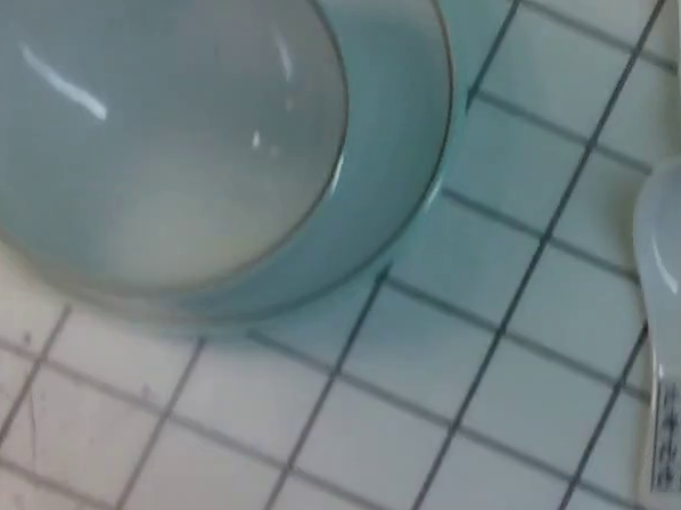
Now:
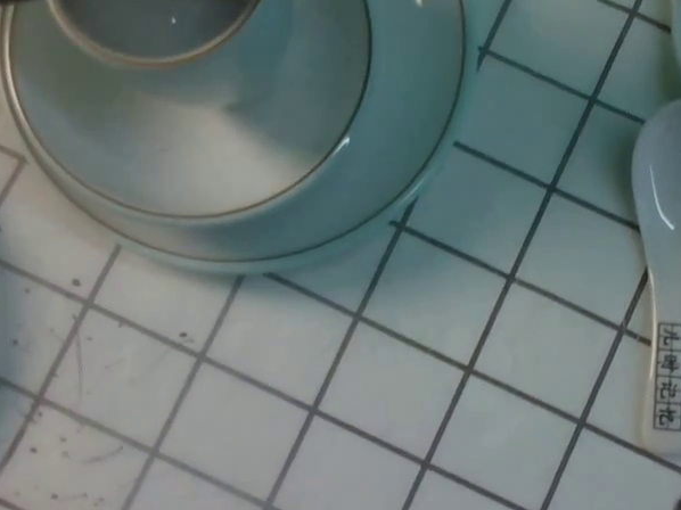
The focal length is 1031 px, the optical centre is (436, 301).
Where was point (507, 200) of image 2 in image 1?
[496, 251]
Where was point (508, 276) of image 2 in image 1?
[498, 329]
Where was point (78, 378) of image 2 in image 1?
[31, 437]
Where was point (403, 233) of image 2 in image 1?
[384, 287]
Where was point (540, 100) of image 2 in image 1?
[534, 137]
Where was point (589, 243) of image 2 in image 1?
[585, 295]
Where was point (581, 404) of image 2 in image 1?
[574, 462]
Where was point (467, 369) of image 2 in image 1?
[453, 426]
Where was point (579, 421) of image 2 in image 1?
[572, 480]
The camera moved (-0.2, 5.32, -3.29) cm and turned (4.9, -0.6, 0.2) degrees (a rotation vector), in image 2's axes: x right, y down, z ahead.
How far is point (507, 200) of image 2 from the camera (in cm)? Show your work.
Match in image 1: (496, 251)
Lens distortion: small
Corrected for the turn = (496, 251) rotated by (-4.9, 0.6, -0.2) degrees = (507, 339)
Disparity in y = 339 − 200 = 139 px
Pixels from centre = 339 − 301 = 38 px
Depth = (focal length × move down − pixels from centre × move ahead) / disparity = (1031 × 5.32 − 38 × (-3.29)) / 139 = (5484.92 − (-125.02)) / 139 = 5609.94 / 139 = 40.4 cm
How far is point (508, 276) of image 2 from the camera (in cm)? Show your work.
Match in image 1: (498, 329)
Lens distortion: small
Corrected for the turn = (498, 329) rotated by (-4.9, 0.6, -0.2) degrees = (510, 417)
Disparity in y = 417 − 276 = 141 px
Pixels from centre = 417 − 301 = 116 px
Depth = (focal length × move down − pixels from centre × move ahead) / disparity = (1031 × 5.32 − 116 × (-3.29)) / 141 = (5484.92 − (-381.64)) / 141 = 5866.56 / 141 = 41.6 cm
